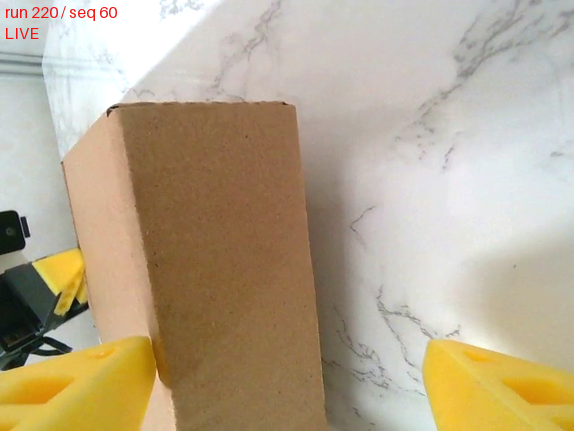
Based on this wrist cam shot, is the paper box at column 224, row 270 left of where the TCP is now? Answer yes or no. Yes.
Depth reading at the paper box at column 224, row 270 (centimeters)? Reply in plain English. Its depth is about 9.5 centimeters.
